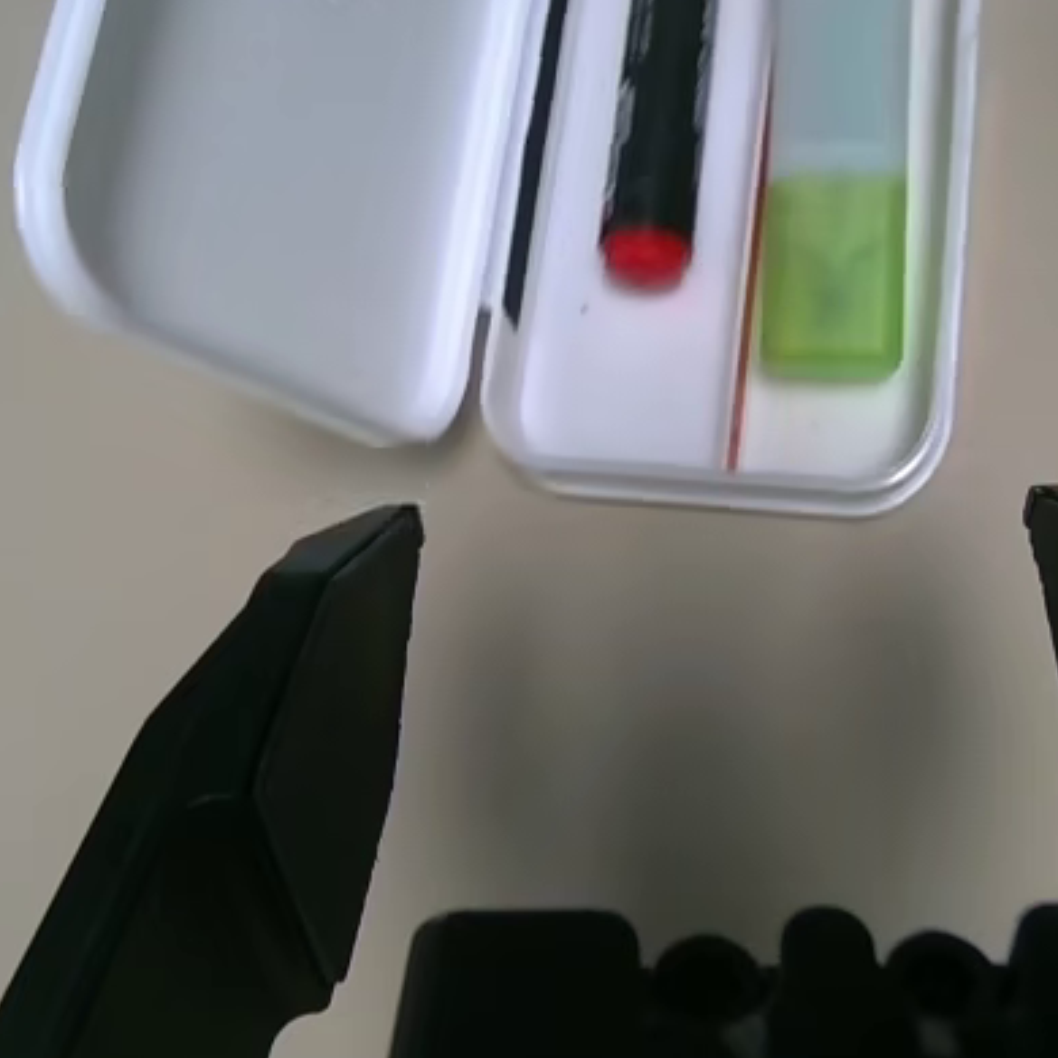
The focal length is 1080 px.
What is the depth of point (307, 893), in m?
0.087
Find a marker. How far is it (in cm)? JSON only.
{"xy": [652, 172], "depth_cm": 20.6}
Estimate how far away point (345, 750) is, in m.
0.099
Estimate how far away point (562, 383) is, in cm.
21.0
